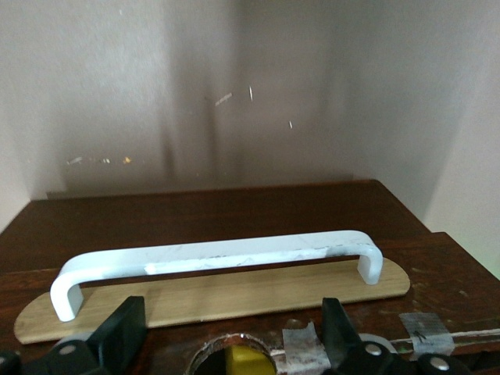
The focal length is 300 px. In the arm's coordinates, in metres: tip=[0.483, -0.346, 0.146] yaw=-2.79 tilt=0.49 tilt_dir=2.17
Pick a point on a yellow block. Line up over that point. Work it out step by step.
Yellow block: pixel (244, 359)
Where the gripper would land: (233, 305)
Offset right in the image ≈ 0.002 m
Offset up in the image ≈ -0.005 m
Image right, in the arm's axes = (cos(yaw), sin(yaw)) = (cos(-2.79), sin(-2.79)) = (-0.939, -0.344)
Image up, in the arm's axes = (-sin(yaw), cos(yaw)) = (0.344, -0.939)
Move = offset right * image right + offset up * image up = 0.002 * (-0.939, -0.344) + (-0.005) * (0.344, -0.939) = (-0.004, 0.004) m
Goal = tip + move = (0.483, -0.346) + (-0.004, 0.004) = (0.479, -0.342) m
Length of the move = sqrt((-0.004)^2 + 0.004^2) = 0.006 m
Lined up to begin with (within 0.02 m)? 0.006 < 0.02, so yes
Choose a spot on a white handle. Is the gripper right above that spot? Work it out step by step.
White handle: pixel (105, 265)
Where the gripper would land: (233, 305)
Offset right in the image ≈ -0.059 m
Offset up in the image ≈ 0.034 m
Image right, in the arm's axes = (cos(yaw), sin(yaw)) = (cos(-2.79), sin(-2.79)) = (-0.939, -0.344)
Image up, in the arm's axes = (-sin(yaw), cos(yaw)) = (0.344, -0.939)
Move = offset right * image right + offset up * image up = -0.059 * (-0.939, -0.344) + 0.034 * (0.344, -0.939) = (0.067, -0.012) m
Goal = tip + move = (0.483, -0.346) + (0.067, -0.012) = (0.550, -0.358) m
Length of the move = sqrt(0.067^2 + (-0.012)^2) = 0.068 m
Lined up (within 0.02 m)? 0.068 >= 0.02, so no
